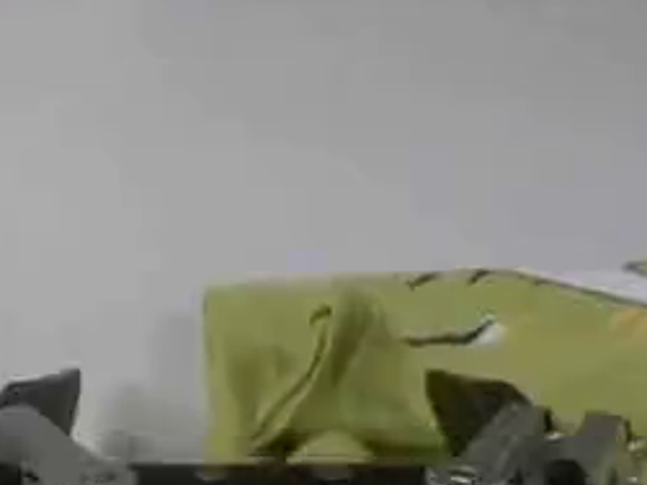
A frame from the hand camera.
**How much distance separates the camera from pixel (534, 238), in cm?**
Somewhere near 33.9 cm.

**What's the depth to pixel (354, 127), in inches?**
That's 15.9 in.

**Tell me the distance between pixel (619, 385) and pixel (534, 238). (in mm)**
Roughly 81 mm.

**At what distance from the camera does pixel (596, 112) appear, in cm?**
Depth: 43.6 cm.

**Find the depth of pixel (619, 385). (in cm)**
Pixel (619, 385) sits about 27.2 cm away.

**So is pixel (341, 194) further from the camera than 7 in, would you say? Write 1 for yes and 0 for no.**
1

